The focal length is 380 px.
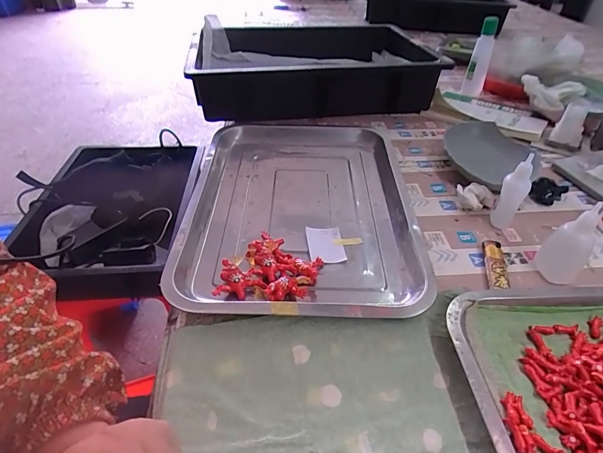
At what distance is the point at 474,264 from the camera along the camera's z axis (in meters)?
0.411

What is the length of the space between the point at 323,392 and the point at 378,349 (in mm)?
63

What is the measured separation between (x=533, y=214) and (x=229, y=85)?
0.488 m

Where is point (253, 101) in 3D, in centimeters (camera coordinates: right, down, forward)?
(-8.2, -21.2, 64.2)

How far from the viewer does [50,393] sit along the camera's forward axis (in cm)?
27.8

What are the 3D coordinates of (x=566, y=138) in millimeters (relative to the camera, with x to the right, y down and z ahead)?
(396, -132, 566)

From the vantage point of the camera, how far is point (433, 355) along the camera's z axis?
328mm

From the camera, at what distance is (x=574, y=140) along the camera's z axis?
0.565 meters

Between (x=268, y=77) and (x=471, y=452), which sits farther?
(x=268, y=77)

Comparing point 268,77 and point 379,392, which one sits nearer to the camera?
point 379,392

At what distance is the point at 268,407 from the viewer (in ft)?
0.960

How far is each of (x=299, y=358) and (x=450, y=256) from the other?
0.209 metres

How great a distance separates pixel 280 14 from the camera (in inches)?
54.69

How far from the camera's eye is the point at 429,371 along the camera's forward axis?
0.318 m

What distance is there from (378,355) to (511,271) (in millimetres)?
188

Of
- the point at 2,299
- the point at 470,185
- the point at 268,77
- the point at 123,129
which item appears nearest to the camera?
the point at 2,299

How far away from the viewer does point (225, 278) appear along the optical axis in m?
0.375

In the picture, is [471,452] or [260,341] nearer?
[471,452]

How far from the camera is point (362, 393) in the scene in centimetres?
30.2

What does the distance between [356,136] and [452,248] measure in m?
0.247

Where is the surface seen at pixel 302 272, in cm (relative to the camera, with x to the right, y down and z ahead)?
(0.1, 4.6, 37.5)

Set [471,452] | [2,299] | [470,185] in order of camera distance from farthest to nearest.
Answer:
[470,185]
[2,299]
[471,452]

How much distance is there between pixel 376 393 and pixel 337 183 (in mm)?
290
